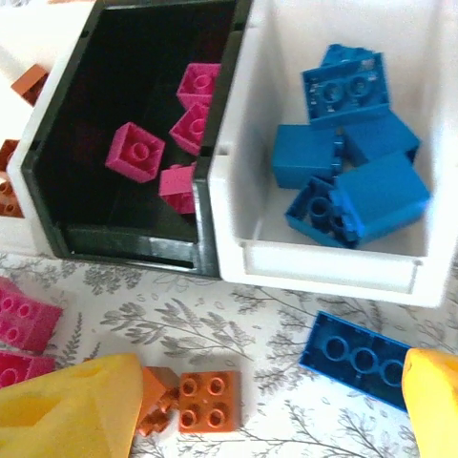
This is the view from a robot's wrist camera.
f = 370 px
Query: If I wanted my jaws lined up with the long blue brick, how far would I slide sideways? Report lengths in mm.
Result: Right 47 mm.
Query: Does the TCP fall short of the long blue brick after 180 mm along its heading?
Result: No.
